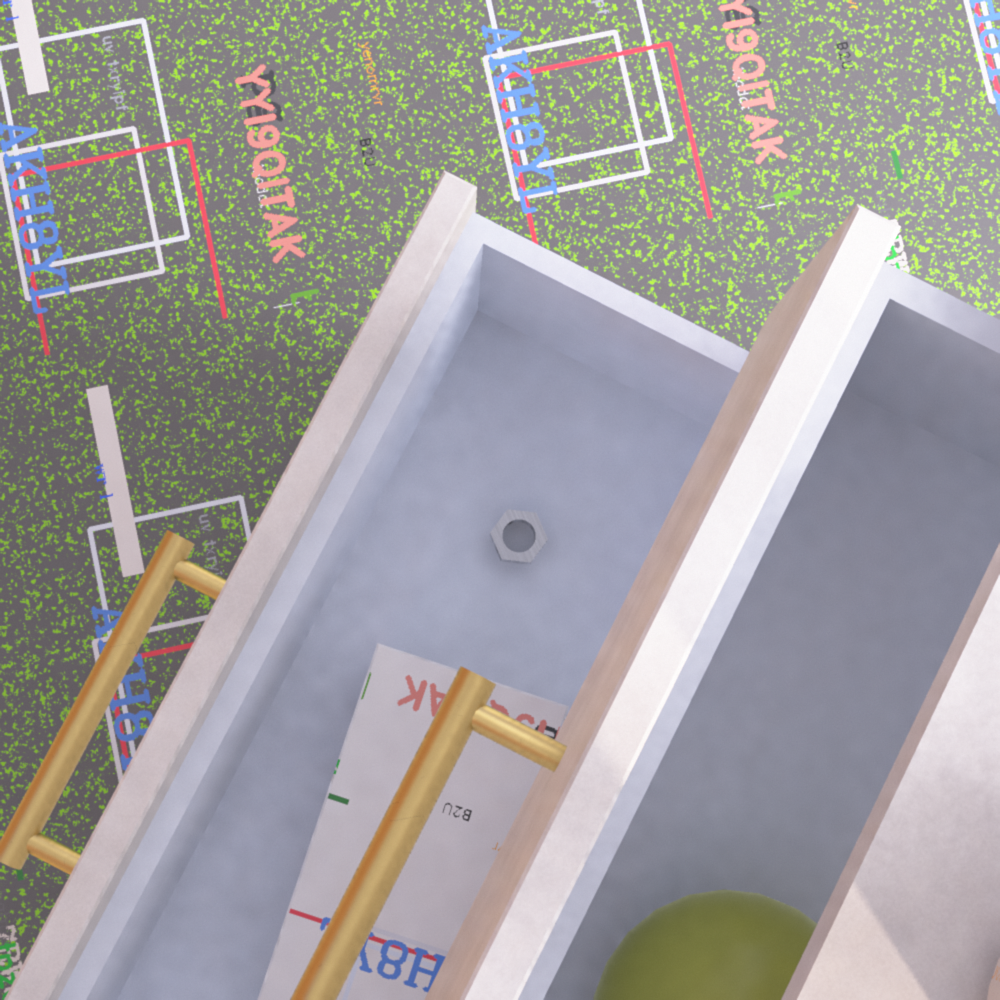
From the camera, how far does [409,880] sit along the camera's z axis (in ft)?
2.133

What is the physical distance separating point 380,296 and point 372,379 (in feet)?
0.089

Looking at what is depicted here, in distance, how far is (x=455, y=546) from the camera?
0.732 meters

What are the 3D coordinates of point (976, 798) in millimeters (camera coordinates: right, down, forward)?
(109, 68, 433)

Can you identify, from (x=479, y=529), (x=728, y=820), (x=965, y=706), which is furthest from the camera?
(x=479, y=529)

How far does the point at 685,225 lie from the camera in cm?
92.0

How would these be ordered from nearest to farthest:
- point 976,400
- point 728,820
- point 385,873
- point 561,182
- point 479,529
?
point 385,873 < point 976,400 < point 728,820 < point 479,529 < point 561,182

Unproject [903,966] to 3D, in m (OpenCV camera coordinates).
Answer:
(0.091, 0.105, 0.428)

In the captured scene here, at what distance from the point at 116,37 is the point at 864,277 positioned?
561mm

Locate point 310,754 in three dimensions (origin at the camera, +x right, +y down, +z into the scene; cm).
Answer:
(-7.2, 9.7, 72.1)

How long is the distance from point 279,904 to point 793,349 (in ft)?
1.153

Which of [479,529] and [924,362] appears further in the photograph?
[479,529]

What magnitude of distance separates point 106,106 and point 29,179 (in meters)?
0.051

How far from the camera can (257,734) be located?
2.366 feet

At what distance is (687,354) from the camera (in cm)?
64.7

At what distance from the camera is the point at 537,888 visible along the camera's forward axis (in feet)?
1.457

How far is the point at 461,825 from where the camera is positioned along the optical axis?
2.142 ft

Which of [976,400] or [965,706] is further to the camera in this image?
[976,400]

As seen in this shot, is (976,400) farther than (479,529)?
No

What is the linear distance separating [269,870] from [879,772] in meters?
0.251

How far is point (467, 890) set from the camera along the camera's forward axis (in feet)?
2.134

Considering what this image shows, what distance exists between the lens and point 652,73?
0.928 meters

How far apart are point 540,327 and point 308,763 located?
18.7 centimetres
